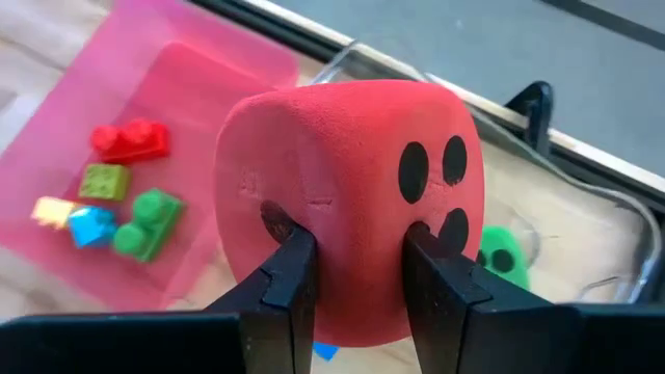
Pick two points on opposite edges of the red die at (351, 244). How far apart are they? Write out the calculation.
True span ≈ 7.6 cm
Endpoints: (344, 83), (356, 345)
Apparent span = √((356 - 344)² + (345 - 83)²) = 262 px
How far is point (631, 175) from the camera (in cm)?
32.5
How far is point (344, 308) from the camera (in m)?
0.09
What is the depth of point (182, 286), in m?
0.32
